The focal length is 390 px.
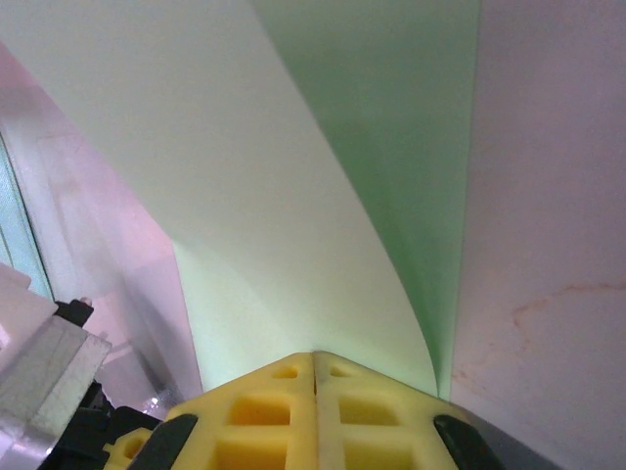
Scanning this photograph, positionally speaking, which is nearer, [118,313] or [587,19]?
[587,19]

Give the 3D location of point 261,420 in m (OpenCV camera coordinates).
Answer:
(-0.009, 0.036, 0.073)

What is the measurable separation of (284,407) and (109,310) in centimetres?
24.3

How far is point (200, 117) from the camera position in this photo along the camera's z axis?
9.4 centimetres

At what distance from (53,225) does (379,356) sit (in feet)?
1.141

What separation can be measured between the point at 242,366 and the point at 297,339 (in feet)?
0.143

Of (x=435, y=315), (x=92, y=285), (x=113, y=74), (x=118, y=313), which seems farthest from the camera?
(x=92, y=285)

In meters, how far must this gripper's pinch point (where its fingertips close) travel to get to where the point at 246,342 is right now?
0.034

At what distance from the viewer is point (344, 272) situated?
2.98 inches

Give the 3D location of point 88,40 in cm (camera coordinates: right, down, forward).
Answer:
(-7.1, -6.2, 12.2)

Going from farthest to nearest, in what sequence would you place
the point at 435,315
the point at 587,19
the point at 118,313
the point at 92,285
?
the point at 92,285
the point at 118,313
the point at 435,315
the point at 587,19

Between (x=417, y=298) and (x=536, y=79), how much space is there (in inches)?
1.42

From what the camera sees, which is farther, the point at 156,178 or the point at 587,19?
the point at 156,178

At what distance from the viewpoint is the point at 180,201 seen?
119mm

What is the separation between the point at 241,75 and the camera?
0.077 metres

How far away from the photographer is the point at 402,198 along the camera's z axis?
2.38 inches

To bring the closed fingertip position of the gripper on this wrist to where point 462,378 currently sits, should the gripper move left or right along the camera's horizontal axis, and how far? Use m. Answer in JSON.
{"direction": "right", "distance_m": 0.024}

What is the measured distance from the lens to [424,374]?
0.231 ft

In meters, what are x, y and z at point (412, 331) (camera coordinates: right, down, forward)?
(0.018, 0.017, 0.068)

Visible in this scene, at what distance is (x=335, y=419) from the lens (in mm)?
62

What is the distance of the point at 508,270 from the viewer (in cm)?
5.4

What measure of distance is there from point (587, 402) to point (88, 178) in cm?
22.2

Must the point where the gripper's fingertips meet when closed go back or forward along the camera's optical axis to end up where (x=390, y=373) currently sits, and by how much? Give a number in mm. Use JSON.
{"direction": "back", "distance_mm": 18}

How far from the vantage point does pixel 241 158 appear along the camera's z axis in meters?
0.088

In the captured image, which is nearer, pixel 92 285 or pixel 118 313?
pixel 118 313

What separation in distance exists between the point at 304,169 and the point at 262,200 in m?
0.017

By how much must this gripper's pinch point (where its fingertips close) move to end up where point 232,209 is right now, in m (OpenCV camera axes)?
(-0.021, -0.040, 0.004)
